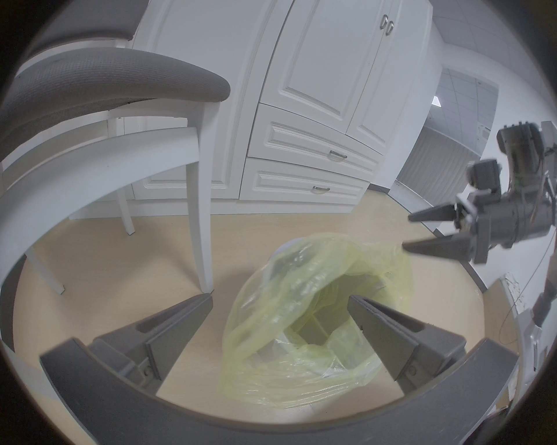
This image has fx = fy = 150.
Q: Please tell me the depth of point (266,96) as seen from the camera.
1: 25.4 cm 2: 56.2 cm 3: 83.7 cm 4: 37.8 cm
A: 4
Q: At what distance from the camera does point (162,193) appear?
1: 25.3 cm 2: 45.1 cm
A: 2
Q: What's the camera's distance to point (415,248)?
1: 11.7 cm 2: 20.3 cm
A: 1
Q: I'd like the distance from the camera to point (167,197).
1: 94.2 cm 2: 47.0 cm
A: 2
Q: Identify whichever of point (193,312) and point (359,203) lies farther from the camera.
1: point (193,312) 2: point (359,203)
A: 2
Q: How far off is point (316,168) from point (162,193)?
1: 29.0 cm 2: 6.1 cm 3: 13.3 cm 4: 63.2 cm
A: 4
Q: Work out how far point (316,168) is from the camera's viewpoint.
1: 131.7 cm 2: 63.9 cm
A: 2
